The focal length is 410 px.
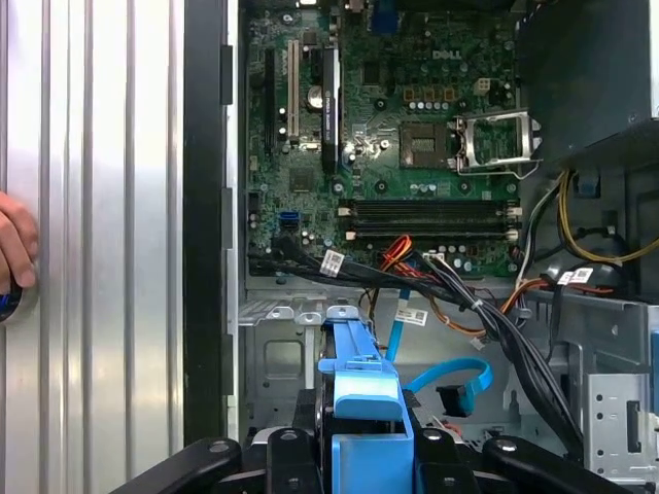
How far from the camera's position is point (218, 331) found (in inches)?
8.18

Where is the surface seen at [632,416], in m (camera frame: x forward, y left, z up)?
(0.223, -0.169, -0.091)

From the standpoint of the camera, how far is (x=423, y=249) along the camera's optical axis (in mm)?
360

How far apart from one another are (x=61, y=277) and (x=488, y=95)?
1.415ft

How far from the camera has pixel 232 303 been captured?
0.700ft

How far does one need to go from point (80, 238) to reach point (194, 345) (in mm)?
247

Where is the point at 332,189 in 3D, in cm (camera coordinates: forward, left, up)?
(36.7, -0.5, 5.5)

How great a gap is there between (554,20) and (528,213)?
0.160m

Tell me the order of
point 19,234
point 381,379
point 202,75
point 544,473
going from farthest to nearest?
point 19,234 > point 202,75 > point 381,379 > point 544,473

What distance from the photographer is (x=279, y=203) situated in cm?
36.4

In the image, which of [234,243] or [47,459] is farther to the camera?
[47,459]

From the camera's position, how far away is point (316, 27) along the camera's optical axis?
1.216 feet

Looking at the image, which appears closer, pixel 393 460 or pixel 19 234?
pixel 393 460

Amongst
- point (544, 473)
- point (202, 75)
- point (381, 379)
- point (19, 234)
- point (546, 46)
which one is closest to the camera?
point (544, 473)

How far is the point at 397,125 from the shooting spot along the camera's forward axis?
14.56 inches

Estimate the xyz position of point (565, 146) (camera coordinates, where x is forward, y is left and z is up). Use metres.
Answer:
(0.311, -0.183, 0.081)

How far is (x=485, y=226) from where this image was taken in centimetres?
35.9

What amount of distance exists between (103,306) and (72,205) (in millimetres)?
99

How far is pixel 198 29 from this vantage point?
0.687 ft

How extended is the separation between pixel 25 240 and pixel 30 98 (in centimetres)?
13.6

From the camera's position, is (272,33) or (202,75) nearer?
(202,75)

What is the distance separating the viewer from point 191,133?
8.23 inches

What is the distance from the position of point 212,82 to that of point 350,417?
0.177m
